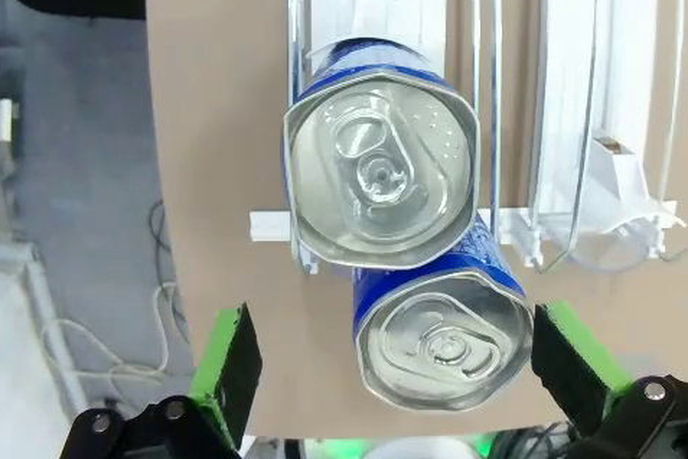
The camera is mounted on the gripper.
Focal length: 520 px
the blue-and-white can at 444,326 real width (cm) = 5.1
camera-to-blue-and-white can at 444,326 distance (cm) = 13.9
